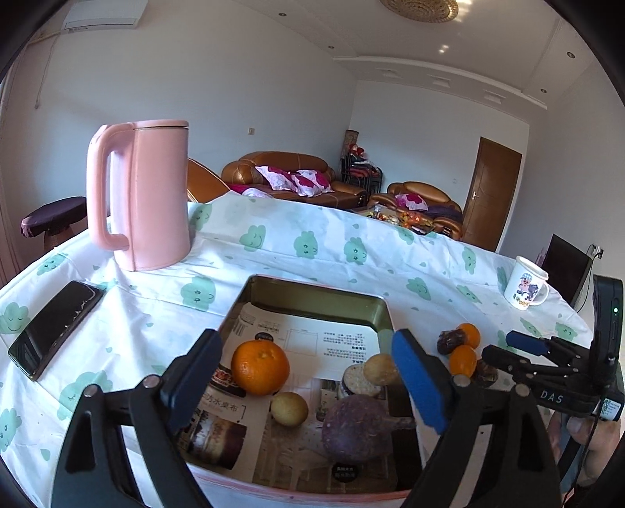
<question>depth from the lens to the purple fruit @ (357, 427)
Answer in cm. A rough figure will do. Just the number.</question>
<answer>11</answer>
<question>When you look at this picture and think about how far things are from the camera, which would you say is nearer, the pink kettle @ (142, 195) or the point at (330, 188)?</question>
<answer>pink kettle @ (142, 195)</answer>
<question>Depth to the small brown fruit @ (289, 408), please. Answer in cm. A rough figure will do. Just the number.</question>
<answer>14</answer>
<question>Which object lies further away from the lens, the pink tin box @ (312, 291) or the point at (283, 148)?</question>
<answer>point at (283, 148)</answer>
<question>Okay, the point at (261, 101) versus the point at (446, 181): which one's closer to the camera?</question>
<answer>point at (261, 101)</answer>
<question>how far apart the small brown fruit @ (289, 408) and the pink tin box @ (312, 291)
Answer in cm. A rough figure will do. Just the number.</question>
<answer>13</answer>
